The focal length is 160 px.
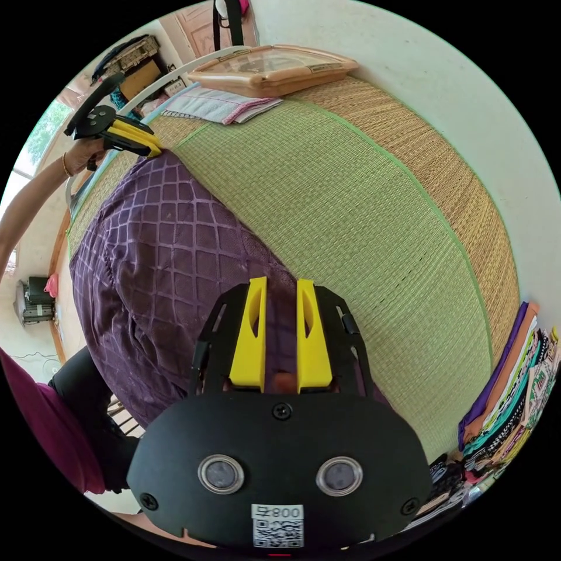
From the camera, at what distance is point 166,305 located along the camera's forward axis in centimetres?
20.8

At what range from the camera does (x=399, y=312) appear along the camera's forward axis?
20.7 centimetres

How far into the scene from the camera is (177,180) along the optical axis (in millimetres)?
215

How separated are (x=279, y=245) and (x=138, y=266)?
225mm

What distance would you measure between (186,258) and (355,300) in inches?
9.64

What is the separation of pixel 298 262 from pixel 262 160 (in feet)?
0.60

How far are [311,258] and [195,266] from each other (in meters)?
0.16

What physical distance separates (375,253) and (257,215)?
17.7 centimetres

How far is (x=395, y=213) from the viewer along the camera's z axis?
8.14 inches

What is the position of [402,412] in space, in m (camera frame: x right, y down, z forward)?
(0.225, 0.238, 0.202)

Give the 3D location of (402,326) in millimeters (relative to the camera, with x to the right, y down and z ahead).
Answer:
(182, 62, 207)

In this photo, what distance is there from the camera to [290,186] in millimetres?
220

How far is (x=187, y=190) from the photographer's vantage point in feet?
0.70

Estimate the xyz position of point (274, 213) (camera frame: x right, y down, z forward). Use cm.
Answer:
(-1.2, -10.2, 22.1)

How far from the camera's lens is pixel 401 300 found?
20.7 cm

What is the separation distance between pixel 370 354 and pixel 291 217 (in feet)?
0.74

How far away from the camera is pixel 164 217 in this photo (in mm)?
213

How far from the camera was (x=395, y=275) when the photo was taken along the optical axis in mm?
208
